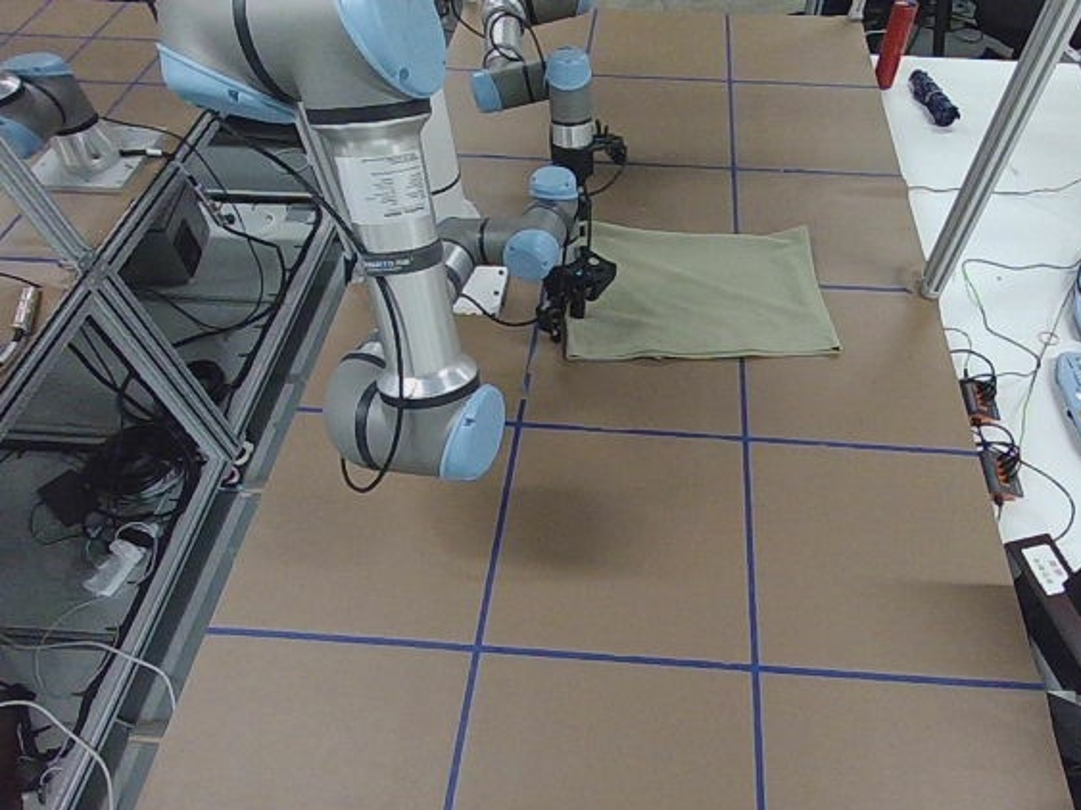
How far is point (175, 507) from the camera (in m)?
1.969
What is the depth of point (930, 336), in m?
1.371
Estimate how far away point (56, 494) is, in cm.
198.1
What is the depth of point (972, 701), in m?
0.976
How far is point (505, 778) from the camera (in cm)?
92.2
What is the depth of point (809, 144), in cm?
175.7
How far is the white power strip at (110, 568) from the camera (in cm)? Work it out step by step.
Actual size ≈ 16.9 cm
Endpoints: (89, 592), (132, 545)
Size in pixels = sqrt((132 - 89)^2 + (592 - 545)^2) = 64 px
Focal length ≈ 710 px
Distance = focal length * actual size / size in pixels = 710 * 16.9 / 64 = 187.5 cm
